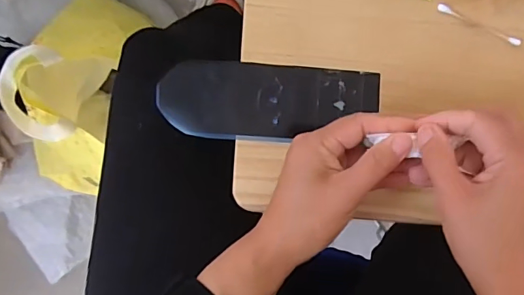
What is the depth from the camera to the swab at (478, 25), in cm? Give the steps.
Opposite edges: (437, 6), (521, 45)
True size parallel to the image plane ~ 7.4 cm
Size in the image = sqrt((521 - 437)**2 + (45 - 6)**2) = 93 px
Focal length ~ 450 px
Depth = focal length * true size / size in the image = 450 * 7.4 / 93 = 35.8 cm
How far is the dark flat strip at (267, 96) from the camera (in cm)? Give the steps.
Opposite edges: (155, 96), (380, 103)
True size parallel to the image plane ~ 18.2 cm
Size in the image = sqrt((380 - 155)**2 + (103 - 96)**2) = 225 px
Depth = focal length * true size / size in the image = 450 * 18.2 / 225 = 36.4 cm
